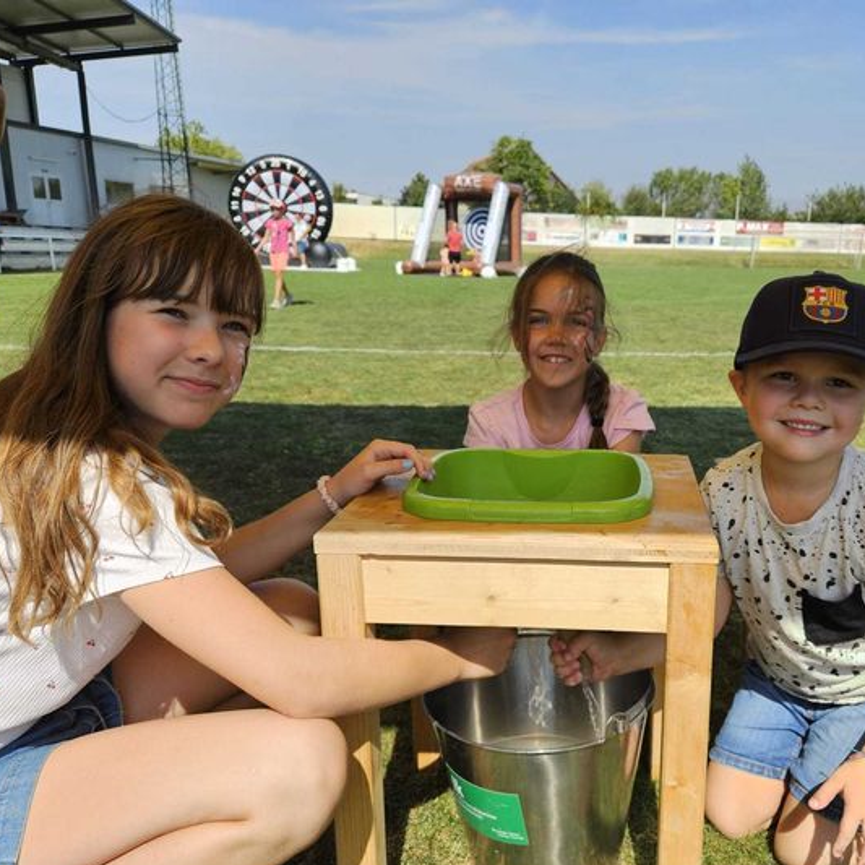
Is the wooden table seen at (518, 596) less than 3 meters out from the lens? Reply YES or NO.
YES
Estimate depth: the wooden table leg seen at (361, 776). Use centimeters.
134.7 centimeters
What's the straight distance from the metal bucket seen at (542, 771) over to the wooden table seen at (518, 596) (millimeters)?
265 millimeters
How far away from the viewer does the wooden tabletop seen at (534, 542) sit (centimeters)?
120.9 centimeters
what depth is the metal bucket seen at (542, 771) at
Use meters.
1.383 meters
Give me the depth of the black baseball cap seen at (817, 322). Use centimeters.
137.6 centimeters
